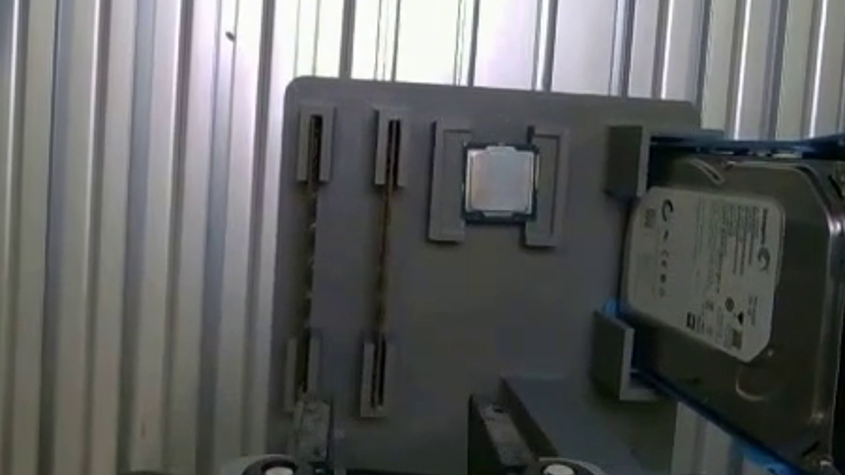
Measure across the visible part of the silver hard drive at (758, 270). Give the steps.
Physical span ≈ 9.9 cm
Edge pixels: (745, 437), (767, 158)
Span in pixels = sqrt((767 - 745)^2 + (437 - 158)^2) = 280 px
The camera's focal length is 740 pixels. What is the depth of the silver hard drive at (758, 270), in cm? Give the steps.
Distance from the camera = focal length * physical span / span in pixels = 740 * 9.9 / 280 = 26.2 cm
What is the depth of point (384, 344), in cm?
35.9
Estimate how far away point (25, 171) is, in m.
0.362
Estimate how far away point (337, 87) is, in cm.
35.9
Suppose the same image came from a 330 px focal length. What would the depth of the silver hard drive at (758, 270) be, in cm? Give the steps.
Distance from the camera = focal length * physical span / span in pixels = 330 * 9.9 / 280 = 11.7 cm
